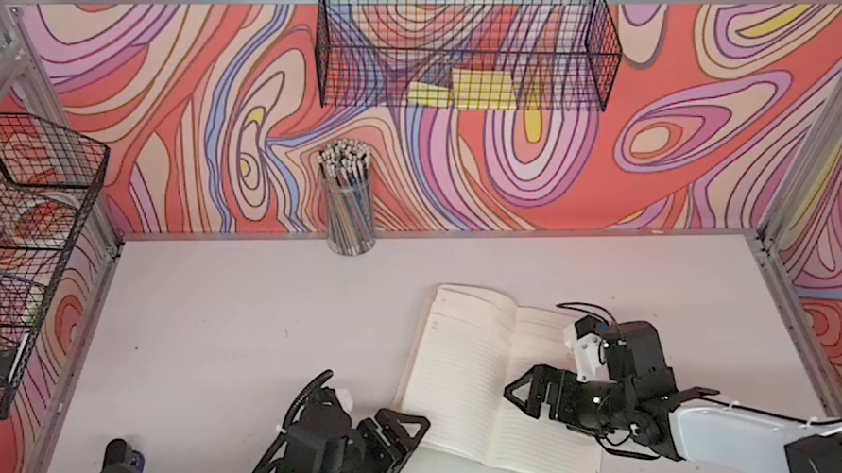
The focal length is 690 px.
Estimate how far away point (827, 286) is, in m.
1.117
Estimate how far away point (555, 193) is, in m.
1.203
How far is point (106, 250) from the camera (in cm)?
123.7
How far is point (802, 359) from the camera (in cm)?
108.5
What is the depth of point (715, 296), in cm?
114.3
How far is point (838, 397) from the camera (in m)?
1.077
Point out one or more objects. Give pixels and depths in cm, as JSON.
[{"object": "metal pen cup", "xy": [347, 178], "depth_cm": 107.7}]
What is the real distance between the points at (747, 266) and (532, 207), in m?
0.386
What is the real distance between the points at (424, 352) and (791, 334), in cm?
60.5
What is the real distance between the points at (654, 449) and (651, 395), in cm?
6.4
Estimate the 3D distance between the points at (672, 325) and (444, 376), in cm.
39.4
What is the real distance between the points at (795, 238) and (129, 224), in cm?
117.3
